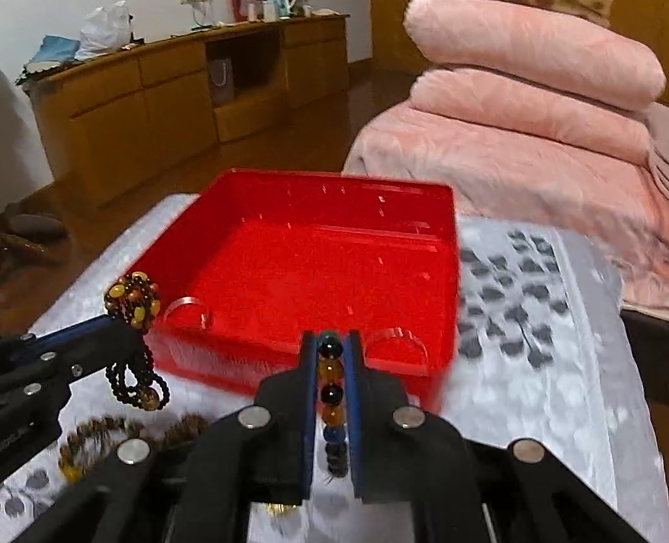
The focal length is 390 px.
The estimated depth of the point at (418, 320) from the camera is 31.9 cm.
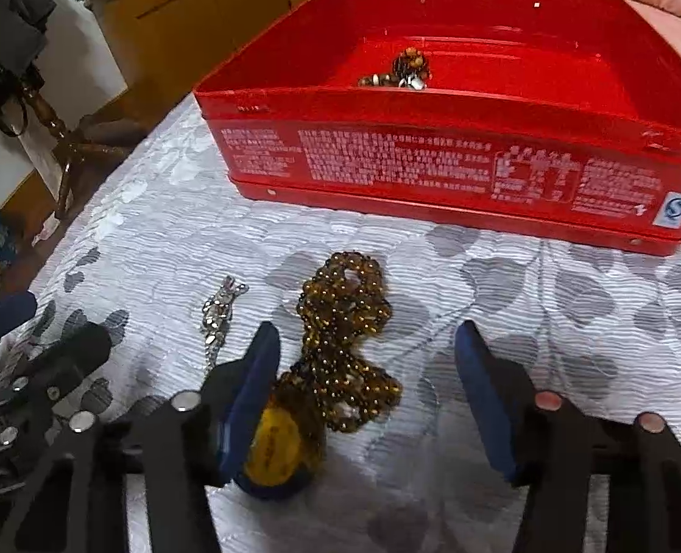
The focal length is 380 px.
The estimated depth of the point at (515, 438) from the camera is 6.6 cm.
